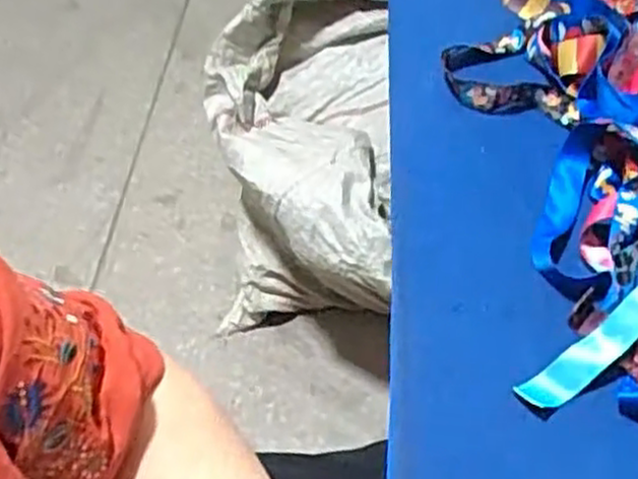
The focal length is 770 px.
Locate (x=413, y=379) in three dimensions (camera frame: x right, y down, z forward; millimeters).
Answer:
(52, 75, 417)

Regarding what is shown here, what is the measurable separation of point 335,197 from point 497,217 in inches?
21.39

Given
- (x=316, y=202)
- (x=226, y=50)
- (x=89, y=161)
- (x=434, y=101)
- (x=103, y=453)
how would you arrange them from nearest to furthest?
(x=103, y=453)
(x=434, y=101)
(x=316, y=202)
(x=226, y=50)
(x=89, y=161)

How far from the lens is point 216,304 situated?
4.255ft

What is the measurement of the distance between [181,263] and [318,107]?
369 mm

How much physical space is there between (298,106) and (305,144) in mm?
157

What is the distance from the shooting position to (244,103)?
115.1 cm

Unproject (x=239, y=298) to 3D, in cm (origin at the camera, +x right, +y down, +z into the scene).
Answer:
(-12.8, 9.5, 127.1)

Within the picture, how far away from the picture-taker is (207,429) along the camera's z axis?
1.223 feet

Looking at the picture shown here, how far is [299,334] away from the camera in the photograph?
4.106ft

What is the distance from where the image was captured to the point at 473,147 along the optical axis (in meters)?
0.509

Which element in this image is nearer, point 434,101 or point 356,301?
point 434,101

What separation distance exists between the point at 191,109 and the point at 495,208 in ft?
3.863

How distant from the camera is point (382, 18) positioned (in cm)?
119.9

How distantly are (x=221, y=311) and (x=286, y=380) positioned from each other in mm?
161

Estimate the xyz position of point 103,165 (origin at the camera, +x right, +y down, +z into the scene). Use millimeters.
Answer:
(-421, -146, 1552)

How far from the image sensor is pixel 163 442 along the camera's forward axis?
1.197 feet

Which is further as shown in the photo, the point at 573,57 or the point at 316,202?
the point at 316,202

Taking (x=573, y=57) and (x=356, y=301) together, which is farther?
(x=356, y=301)

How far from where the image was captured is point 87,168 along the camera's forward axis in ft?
5.063

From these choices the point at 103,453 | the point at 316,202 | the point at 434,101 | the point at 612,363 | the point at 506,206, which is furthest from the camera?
the point at 316,202

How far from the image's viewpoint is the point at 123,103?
1.609 metres
